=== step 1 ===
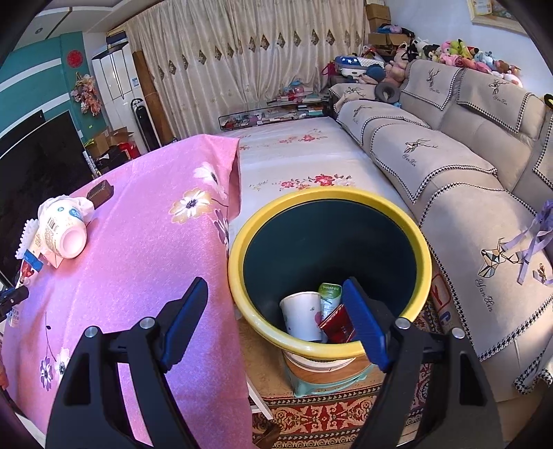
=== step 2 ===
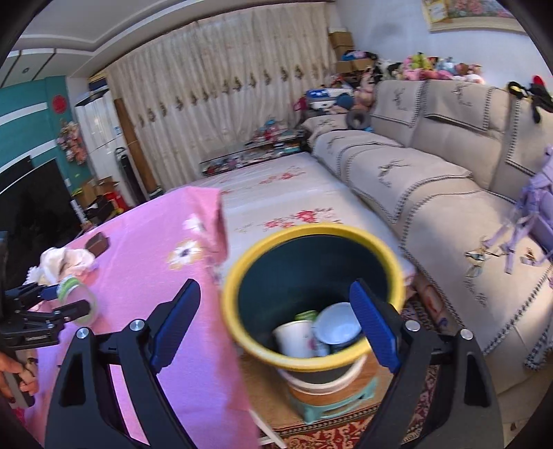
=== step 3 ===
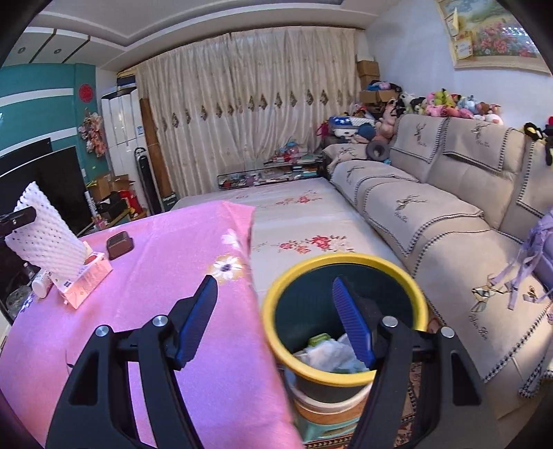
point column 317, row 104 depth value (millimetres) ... 2370
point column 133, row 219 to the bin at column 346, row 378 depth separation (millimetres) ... 1832
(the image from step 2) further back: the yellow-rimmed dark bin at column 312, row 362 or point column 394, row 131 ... point column 394, row 131
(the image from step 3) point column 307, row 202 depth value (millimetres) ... 1801
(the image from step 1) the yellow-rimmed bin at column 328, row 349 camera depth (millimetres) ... 148
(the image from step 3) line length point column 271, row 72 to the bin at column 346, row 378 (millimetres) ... 2898
